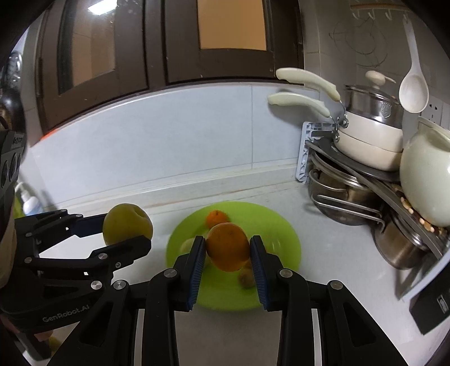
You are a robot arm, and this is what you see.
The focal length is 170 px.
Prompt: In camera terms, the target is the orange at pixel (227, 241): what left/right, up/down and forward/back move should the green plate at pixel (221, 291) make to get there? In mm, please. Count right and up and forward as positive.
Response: 9, 106, -105

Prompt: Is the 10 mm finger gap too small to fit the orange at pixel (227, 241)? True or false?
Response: True.

